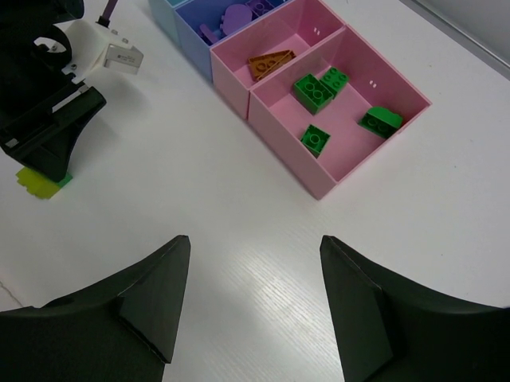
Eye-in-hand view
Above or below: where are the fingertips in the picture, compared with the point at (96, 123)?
below

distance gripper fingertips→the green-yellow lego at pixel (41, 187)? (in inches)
12.7 in

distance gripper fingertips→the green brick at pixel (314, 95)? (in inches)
12.7 in

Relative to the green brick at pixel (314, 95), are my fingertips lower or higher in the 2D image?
lower

